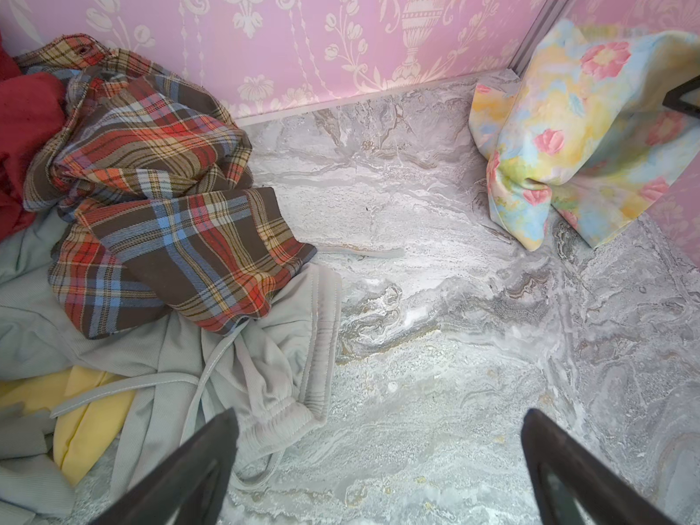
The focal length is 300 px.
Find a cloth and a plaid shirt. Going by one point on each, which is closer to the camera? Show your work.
Cloth: pixel (582, 143), depth: about 38.3 cm
Plaid shirt: pixel (176, 239), depth: about 23.7 cm
Comparison: 23.7 < 38.3
Closer: plaid shirt
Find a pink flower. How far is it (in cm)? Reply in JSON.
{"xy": [606, 57], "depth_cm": 35.5}
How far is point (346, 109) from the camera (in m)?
0.49
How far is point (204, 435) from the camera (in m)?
0.08
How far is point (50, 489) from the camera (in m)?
0.21
